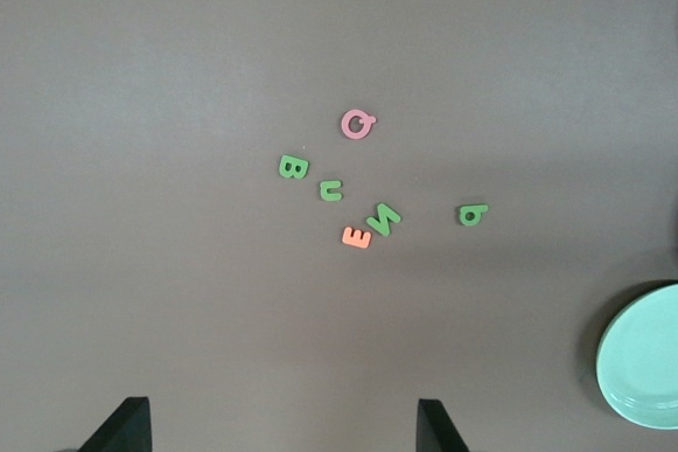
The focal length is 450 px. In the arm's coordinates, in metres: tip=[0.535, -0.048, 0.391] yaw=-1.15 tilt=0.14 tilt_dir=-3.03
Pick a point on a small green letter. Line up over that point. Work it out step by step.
Small green letter: at (293, 167)
Spot straight below the gripper: (317, 231)
Gap right in the picture ~ -0.027 m
Gap up in the picture ~ 0.078 m
Picture right, in the arm's axes = (cos(yaw), sin(yaw)) = (cos(-1.15), sin(-1.15)) = (0.408, -0.913)
Picture up, in the arm's axes = (-sin(yaw), cos(yaw)) = (0.913, 0.408)
Move = gap right * picture right + gap up * picture up = -0.027 * (0.408, -0.913) + 0.078 * (0.913, 0.408) = (0.060, 0.056) m
Goal = tip + move = (0.535, -0.048) + (0.060, 0.056) = (0.595, 0.008) m
Length of the move = sqrt(0.060**2 + 0.056**2) = 0.082 m
Already lined up (within 0.02 m)? 0.082 >= 0.02, so no
